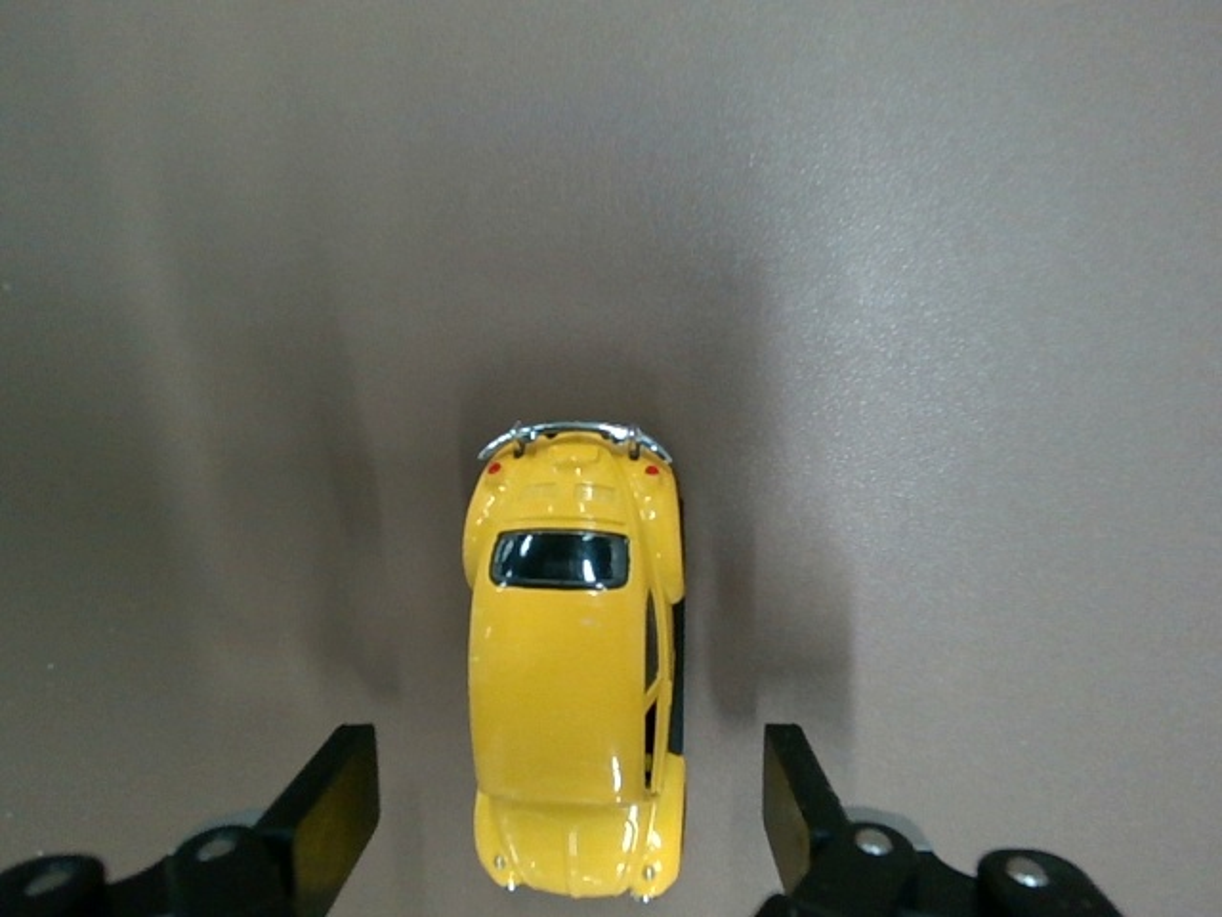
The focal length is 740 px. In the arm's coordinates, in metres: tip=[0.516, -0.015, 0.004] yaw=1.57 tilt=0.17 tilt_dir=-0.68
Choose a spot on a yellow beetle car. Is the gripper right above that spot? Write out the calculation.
Yellow beetle car: at (571, 688)
Where the gripper would land: (570, 746)
Error right in the image ≈ 0.004 m
Error up in the image ≈ 0.025 m
Image right, in the arm's axes = (cos(yaw), sin(yaw)) = (cos(1.57), sin(1.57)) = (0.001, 1.000)
Image up, in the arm's axes = (-sin(yaw), cos(yaw)) = (-1.000, 0.001)
Move = error right * image right + error up * image up = 0.004 * (0.001, 1.000) + 0.025 * (-1.000, 0.001) = (-0.025, 0.004) m
New position = tip + move = (0.516, -0.015) + (-0.025, 0.004) = (0.491, -0.011) m
Length of the move = sqrt((-0.025)^2 + 0.004^2) = 0.025 m
Lined up (within 0.02 m)? 0.025 >= 0.02, so no
